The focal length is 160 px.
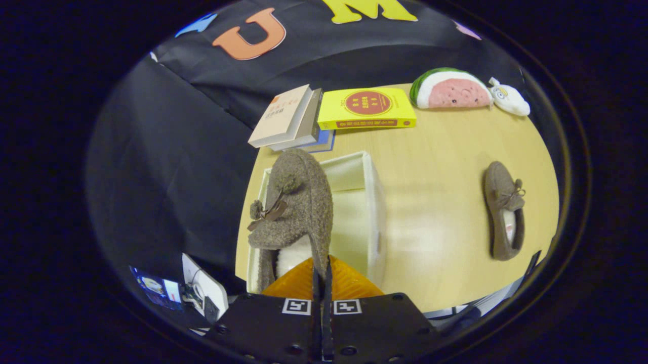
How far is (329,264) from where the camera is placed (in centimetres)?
11.7

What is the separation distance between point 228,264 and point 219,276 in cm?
13.6

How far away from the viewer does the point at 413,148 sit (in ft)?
1.18

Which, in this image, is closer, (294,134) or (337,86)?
(294,134)

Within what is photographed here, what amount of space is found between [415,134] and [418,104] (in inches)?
5.05

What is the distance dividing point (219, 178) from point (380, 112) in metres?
0.89

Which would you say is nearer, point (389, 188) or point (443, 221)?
point (443, 221)

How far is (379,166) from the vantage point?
14.65 inches

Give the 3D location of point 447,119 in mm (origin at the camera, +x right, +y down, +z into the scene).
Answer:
(357, -226, 351)

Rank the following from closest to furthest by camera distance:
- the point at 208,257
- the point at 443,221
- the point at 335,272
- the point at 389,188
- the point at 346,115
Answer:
1. the point at 335,272
2. the point at 443,221
3. the point at 389,188
4. the point at 346,115
5. the point at 208,257

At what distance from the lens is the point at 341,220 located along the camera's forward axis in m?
0.35

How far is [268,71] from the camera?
1.723 ft

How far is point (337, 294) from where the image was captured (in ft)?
0.25

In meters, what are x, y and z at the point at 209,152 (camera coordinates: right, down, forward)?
(-0.659, -0.207, 0.703)

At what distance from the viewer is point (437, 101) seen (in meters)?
0.33

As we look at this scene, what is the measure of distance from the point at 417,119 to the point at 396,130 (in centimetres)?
8.9

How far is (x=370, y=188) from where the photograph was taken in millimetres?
190
